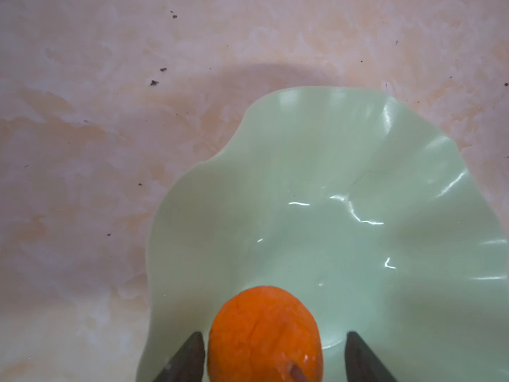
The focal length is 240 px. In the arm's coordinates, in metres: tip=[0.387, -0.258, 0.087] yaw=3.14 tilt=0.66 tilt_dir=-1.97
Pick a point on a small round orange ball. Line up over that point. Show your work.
Small round orange ball: at (263, 350)
Going straight down, the gripper lands at: (271, 347)
Gap right in the image ~ -0.006 m
Gap up in the image ~ 0.004 m
Image right, in the arm's axes = (cos(yaw), sin(yaw)) = (cos(3.14), sin(3.14)) = (-1.000, 0.002)
Image up, in the arm's axes = (-sin(yaw), cos(yaw)) = (-0.002, -1.000)
Move = gap right * image right + gap up * image up = -0.006 * (-1.000, 0.002) + 0.004 * (-0.002, -1.000) = (0.006, -0.004) m
Goal = tip + move = (0.387, -0.258) + (0.006, -0.004) = (0.393, -0.262) m
Length of the move = sqrt(0.006**2 + (-0.004)**2) = 0.007 m
Lined up before the move (within 0.02 m)? 0.007 < 0.02, so yes
